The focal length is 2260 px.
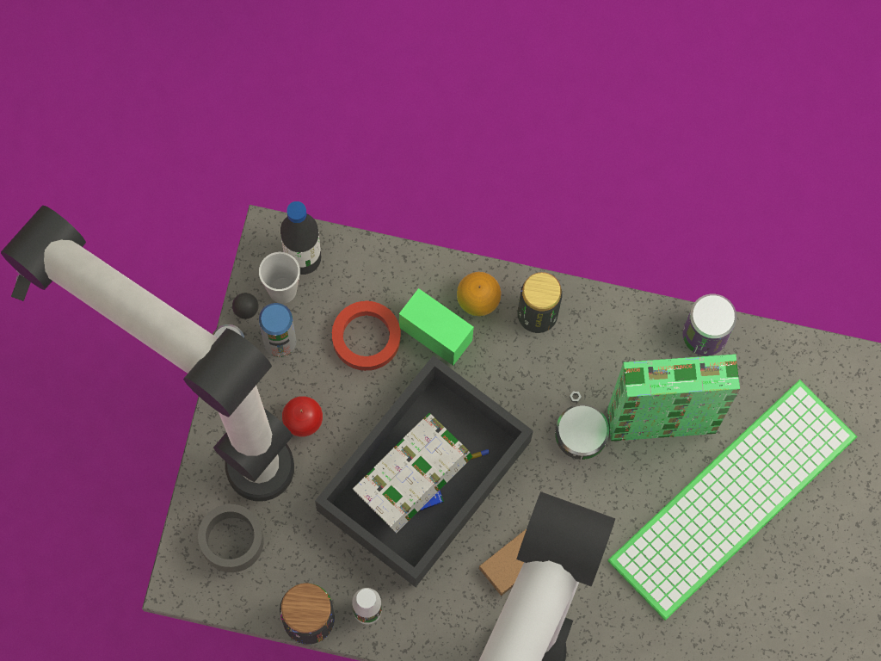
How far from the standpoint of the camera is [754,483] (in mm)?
3607

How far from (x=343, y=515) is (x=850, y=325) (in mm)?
1396

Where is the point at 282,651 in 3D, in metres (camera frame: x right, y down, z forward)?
(-0.299, 0.607, 4.287)

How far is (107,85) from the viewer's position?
4609 millimetres

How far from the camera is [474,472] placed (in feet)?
11.872

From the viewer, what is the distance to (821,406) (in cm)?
364.6

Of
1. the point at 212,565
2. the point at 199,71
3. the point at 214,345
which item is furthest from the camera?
the point at 199,71

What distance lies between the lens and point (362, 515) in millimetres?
3596

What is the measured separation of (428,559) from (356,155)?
4.239ft

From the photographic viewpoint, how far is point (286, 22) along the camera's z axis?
4.654 meters

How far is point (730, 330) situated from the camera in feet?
11.754

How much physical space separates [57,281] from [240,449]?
38.5 cm

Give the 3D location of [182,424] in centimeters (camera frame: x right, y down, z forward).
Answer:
(-50.2, 18.4, 440.9)

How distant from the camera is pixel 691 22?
466.7 centimetres

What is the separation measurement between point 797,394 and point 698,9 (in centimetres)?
128.4

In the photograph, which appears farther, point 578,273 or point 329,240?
point 578,273
